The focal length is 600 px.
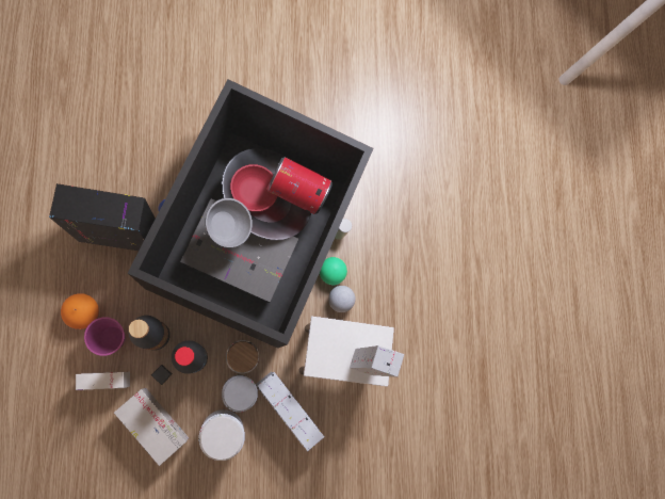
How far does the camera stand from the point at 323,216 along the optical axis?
4.349 feet

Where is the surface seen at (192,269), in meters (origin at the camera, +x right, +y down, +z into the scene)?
(-0.293, 0.041, 1.257)

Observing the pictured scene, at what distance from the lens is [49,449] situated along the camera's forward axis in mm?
1150

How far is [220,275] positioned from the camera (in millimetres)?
1203

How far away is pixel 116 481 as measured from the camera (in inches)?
45.65

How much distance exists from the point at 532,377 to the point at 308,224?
600 millimetres

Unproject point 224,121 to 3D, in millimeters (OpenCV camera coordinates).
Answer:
(-213, -253, 1191)

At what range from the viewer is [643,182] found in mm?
1478

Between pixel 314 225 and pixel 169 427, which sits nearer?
pixel 169 427

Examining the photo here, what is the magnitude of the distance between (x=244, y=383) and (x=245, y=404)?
0.126ft

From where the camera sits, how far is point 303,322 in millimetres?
1278

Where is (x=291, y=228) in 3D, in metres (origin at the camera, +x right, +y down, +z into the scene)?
(-0.085, -0.043, 1.238)

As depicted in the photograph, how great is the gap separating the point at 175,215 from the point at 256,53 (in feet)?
1.532

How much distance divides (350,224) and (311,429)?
16.39 inches

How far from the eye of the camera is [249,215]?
1.156 metres

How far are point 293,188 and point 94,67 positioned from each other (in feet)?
1.783

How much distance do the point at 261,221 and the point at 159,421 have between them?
432 millimetres

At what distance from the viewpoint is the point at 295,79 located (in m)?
1.379

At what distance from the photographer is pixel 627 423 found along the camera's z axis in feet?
4.446

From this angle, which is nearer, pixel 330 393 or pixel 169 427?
pixel 169 427
